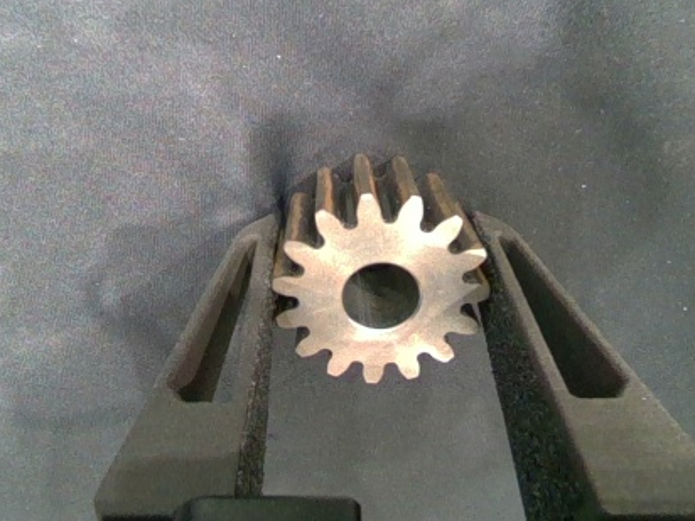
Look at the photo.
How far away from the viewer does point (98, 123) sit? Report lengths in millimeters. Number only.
109
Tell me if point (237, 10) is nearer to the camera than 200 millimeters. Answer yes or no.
Yes.
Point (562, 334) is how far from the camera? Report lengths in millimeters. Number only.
91
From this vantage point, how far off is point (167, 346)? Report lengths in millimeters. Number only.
136
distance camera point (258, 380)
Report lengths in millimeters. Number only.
85
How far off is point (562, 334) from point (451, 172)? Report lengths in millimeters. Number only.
43
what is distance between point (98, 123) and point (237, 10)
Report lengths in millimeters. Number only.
37
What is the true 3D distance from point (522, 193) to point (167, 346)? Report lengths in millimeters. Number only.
92
